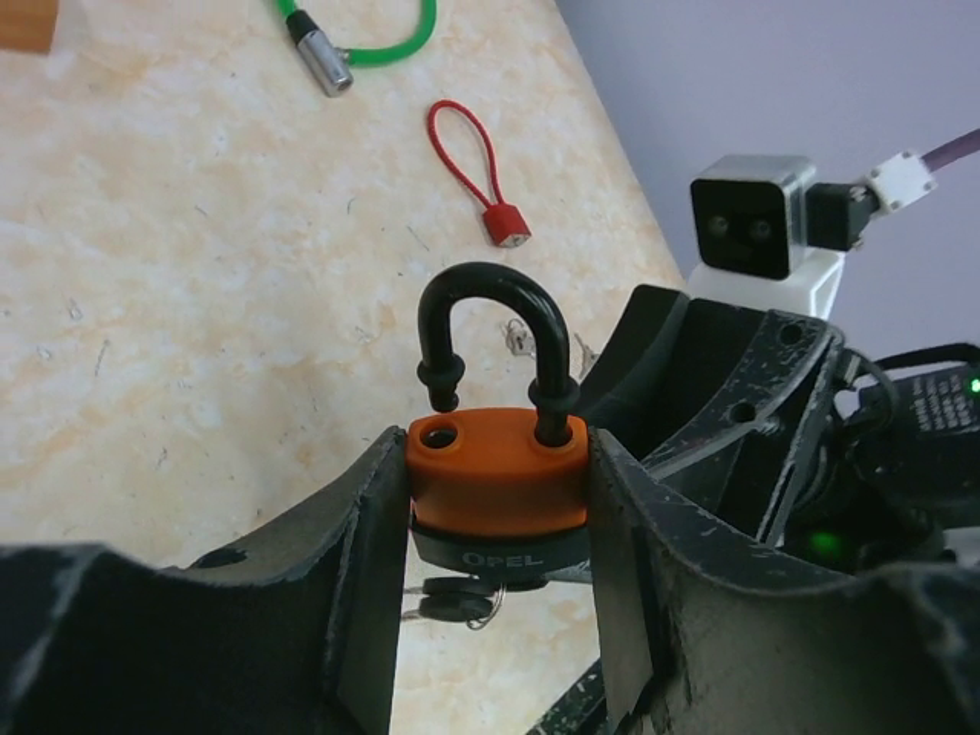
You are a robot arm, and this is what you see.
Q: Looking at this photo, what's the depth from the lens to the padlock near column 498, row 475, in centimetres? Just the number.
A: 12.8
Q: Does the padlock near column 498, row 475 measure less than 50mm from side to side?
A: Yes
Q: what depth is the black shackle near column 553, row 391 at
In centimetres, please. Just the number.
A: 12.4
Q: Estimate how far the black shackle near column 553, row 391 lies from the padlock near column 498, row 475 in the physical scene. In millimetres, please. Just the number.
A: 22
